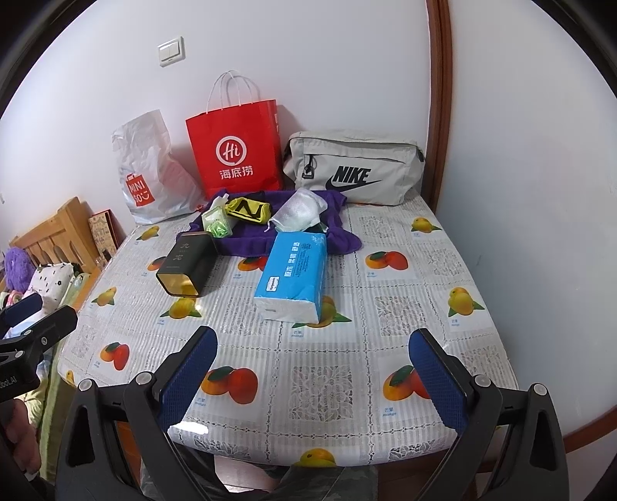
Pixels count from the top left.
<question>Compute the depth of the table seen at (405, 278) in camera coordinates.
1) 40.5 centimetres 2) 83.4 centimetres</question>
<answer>1</answer>
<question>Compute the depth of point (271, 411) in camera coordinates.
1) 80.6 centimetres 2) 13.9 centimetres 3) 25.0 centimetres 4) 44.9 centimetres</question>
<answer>3</answer>
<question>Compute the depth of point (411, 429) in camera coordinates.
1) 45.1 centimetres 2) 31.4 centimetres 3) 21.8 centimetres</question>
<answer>3</answer>
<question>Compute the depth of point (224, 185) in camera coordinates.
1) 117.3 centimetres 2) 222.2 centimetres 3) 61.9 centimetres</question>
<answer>3</answer>
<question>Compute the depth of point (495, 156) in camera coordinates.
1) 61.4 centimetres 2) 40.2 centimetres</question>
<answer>2</answer>
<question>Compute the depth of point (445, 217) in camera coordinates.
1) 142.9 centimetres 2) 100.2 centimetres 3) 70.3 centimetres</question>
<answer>3</answer>
